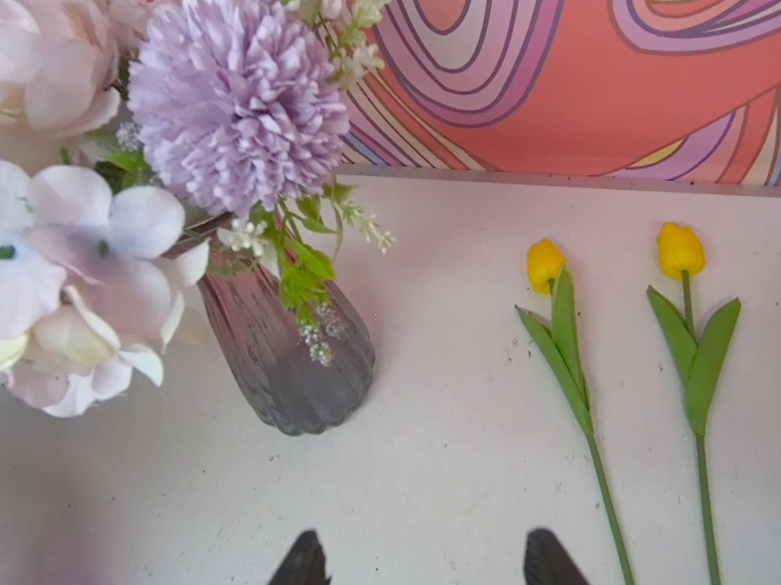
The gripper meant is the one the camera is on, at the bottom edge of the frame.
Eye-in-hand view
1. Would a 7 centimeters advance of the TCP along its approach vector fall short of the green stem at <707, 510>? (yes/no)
yes
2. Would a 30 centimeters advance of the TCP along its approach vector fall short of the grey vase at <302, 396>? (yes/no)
no
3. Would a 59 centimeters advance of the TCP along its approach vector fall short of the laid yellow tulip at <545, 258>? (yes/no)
no
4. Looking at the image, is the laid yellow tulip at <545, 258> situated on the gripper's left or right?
right
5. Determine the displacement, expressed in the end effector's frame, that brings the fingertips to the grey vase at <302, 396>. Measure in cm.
8.6 centimeters to the left, 14.7 centimeters down, 21.9 centimeters forward
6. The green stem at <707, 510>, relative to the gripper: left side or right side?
right
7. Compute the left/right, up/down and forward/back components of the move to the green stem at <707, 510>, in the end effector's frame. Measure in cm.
18.1 centimeters to the right, 18.7 centimeters down, 16.5 centimeters forward
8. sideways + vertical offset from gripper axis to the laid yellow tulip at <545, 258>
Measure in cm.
10.4 centimeters to the right, 10.2 centimeters down
